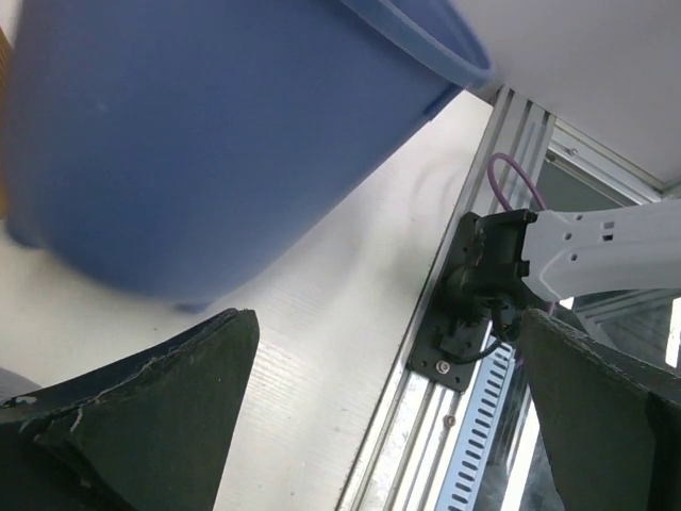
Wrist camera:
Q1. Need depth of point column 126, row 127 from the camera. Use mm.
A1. Approximately 252 millimeters

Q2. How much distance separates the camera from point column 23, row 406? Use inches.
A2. Approximately 3.0 inches

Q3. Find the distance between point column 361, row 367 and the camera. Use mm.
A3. Approximately 453 millimeters

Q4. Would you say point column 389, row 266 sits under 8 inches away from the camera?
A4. No

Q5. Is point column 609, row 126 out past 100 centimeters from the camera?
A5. No

